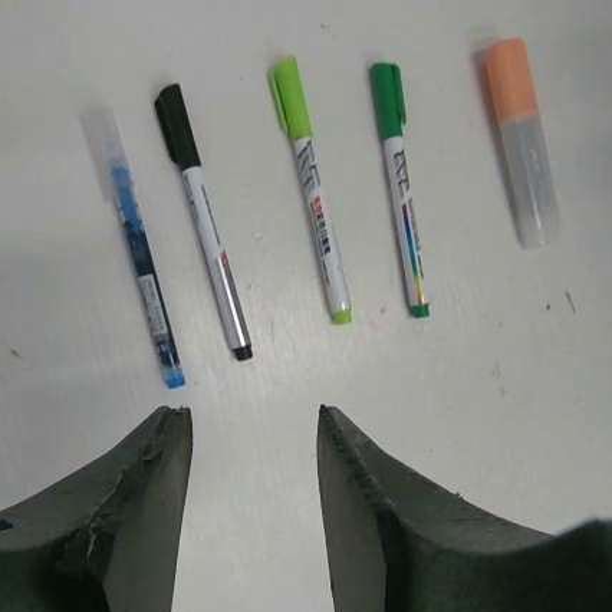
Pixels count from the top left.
Prompt: If the robot shifts sideways to the camera's left, does it go toward or away from the black cap near 170,104?
Response: toward

Prompt: Laying a cloth over one half of the frame, left or right, which half leaves the black cap near 170,104 uncovered?
Response: right

